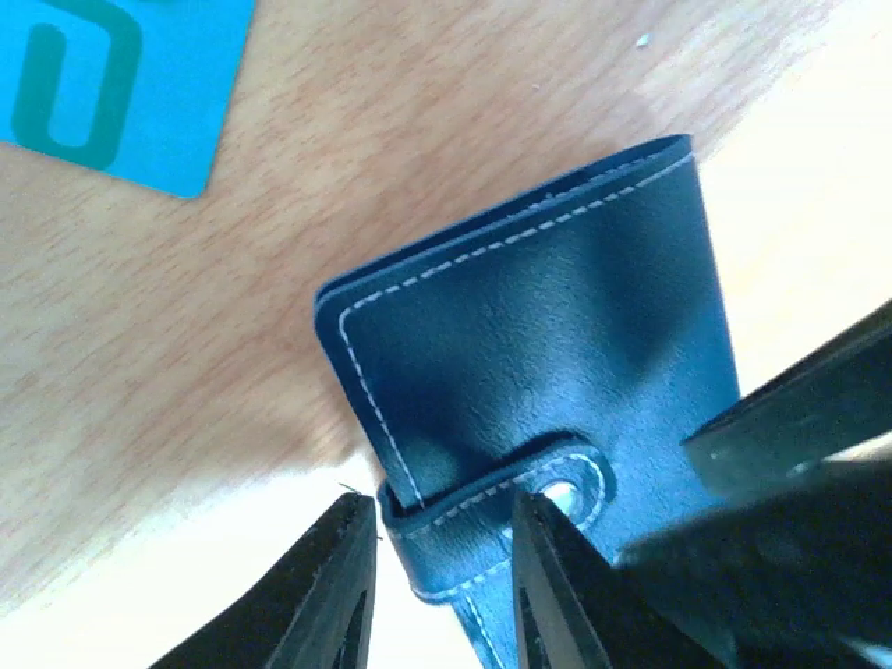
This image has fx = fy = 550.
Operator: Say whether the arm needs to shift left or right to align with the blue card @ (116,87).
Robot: Left
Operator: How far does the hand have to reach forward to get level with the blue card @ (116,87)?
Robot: Roughly 1.8 cm
